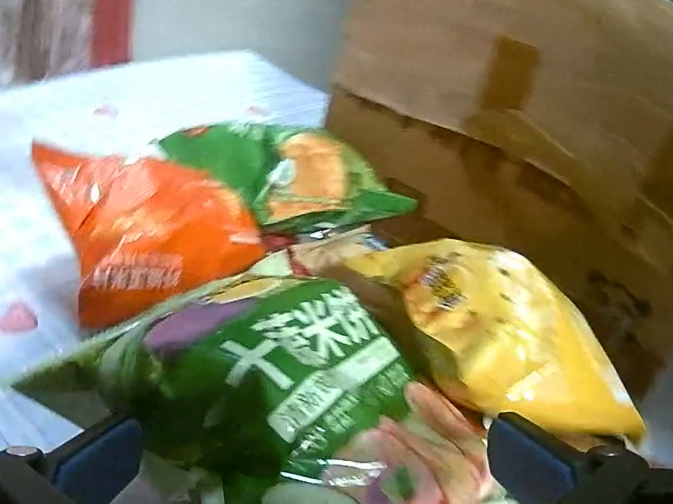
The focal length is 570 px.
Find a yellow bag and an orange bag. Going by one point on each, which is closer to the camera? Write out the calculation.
Yellow bag: at (503, 341), depth ≈ 20.5 cm
Orange bag: at (154, 228), depth ≈ 25.5 cm
Comparison: 20.5 < 25.5
Closer: yellow bag
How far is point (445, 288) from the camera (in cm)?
22.9
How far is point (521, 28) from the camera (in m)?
0.278
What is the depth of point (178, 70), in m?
0.626
